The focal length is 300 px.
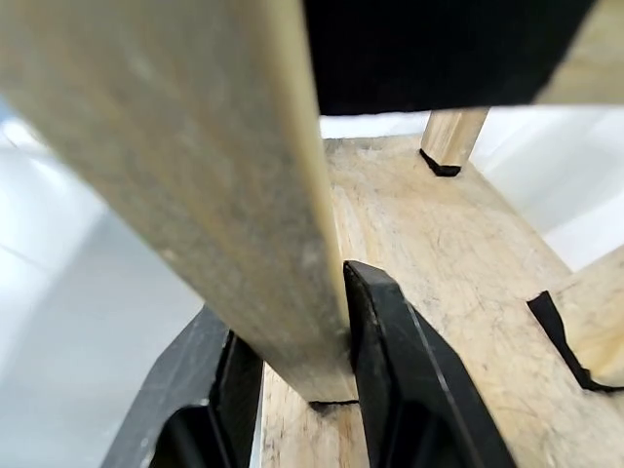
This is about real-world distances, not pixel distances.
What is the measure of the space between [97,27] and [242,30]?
0.020 m

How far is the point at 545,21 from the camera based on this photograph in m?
0.074

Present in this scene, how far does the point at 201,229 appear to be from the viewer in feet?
0.210

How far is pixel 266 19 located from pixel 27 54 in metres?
0.035

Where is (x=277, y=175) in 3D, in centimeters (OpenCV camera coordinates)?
(-0.6, -1.5, 5.7)

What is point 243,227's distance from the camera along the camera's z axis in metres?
0.065

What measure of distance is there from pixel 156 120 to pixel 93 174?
19 millimetres

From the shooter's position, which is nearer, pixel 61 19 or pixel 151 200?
pixel 61 19

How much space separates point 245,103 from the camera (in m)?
0.050

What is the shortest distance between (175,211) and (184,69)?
2.6 centimetres

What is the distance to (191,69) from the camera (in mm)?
46

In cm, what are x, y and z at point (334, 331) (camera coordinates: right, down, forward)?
(0.7, 2.0, 7.4)

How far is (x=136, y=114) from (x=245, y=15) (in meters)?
0.024

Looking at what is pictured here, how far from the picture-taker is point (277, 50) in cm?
4.4

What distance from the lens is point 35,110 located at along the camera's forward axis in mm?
47

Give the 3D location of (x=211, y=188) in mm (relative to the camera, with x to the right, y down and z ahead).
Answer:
(-19, -13, 58)

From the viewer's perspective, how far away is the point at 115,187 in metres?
0.059

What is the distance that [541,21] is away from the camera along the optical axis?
73 millimetres
